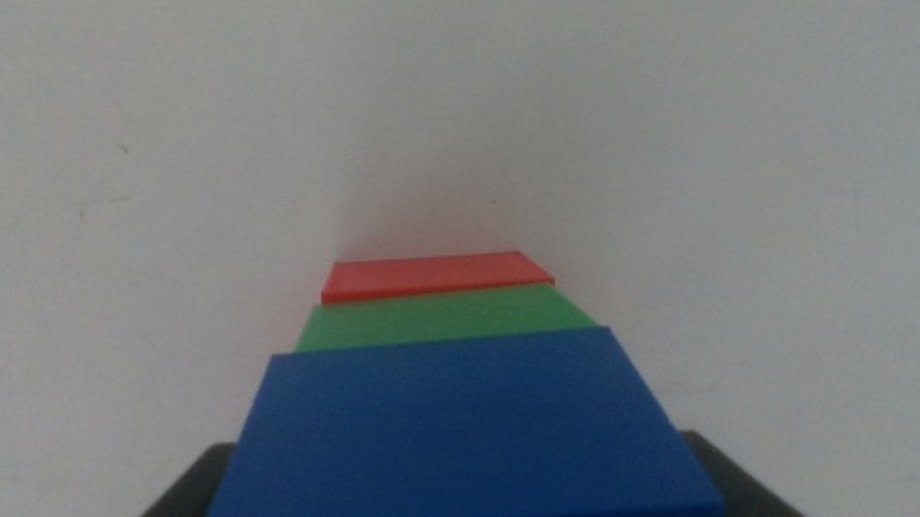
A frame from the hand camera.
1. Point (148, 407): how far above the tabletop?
approximately 0.0 centimeters
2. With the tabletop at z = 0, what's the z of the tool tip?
approximately 12.4 centimeters
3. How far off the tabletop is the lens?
approximately 23.8 centimeters
